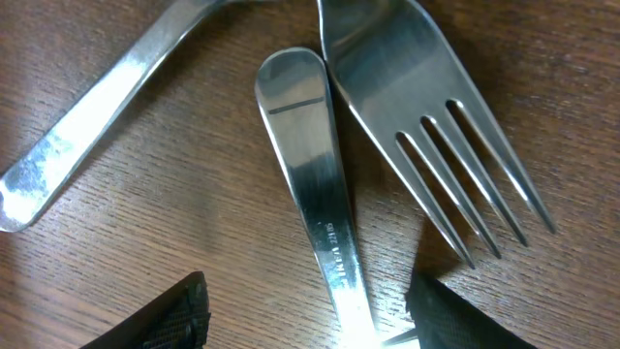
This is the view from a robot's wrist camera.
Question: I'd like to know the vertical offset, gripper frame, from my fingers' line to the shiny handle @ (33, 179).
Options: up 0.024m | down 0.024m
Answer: up 0.024m

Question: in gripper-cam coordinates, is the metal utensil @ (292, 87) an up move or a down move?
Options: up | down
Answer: up

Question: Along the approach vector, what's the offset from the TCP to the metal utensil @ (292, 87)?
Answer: 0.008m

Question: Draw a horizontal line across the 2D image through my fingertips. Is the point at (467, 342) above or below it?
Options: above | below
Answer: below

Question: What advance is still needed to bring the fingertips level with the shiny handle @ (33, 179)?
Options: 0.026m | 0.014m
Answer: 0.026m

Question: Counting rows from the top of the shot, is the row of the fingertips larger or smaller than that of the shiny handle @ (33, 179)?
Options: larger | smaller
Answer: larger

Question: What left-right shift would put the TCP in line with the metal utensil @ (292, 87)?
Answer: Left 0.004m

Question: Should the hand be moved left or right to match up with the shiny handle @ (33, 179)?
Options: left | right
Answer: left

